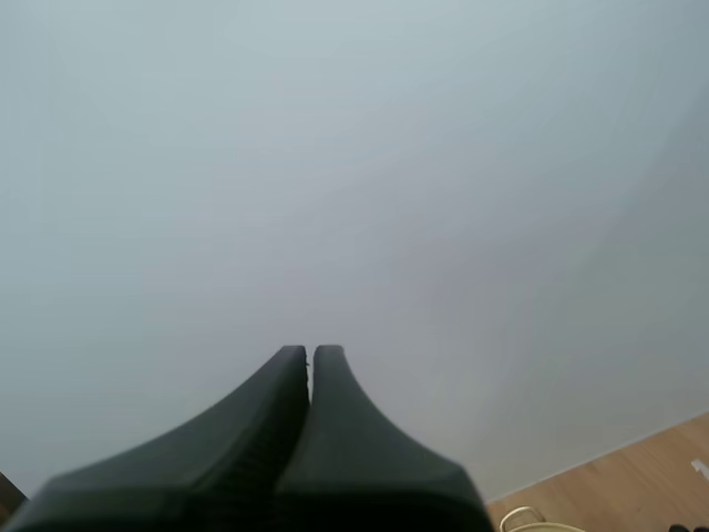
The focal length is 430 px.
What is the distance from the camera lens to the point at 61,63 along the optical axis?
0.38 metres

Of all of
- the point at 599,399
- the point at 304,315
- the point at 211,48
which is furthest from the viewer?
the point at 599,399

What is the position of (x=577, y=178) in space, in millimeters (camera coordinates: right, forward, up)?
(238, 474, 95)

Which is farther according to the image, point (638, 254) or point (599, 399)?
point (599, 399)

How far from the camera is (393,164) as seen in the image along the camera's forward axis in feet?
1.45

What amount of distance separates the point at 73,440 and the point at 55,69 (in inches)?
15.57

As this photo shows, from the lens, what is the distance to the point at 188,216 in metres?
0.43

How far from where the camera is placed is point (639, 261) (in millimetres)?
519

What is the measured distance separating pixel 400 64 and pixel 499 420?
452 millimetres

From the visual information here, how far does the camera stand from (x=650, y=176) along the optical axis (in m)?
0.49

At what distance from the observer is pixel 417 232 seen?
0.47 meters

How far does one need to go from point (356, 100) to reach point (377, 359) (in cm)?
28.8

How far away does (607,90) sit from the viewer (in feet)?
1.47

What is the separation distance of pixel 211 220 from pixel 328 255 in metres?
0.12

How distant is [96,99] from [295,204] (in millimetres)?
202

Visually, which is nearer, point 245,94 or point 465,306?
point 245,94

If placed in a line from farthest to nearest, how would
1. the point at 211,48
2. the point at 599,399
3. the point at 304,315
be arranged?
the point at 599,399 > the point at 304,315 > the point at 211,48

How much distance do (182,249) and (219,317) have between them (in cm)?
8.2

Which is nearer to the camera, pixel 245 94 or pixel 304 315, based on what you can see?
pixel 245 94

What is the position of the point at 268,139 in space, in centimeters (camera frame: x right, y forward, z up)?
(-9.1, 41.8, 12.2)

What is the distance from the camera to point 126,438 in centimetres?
49.5

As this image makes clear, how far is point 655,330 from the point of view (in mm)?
556

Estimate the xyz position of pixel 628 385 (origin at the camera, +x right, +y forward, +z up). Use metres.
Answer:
(0.362, 0.580, -0.164)
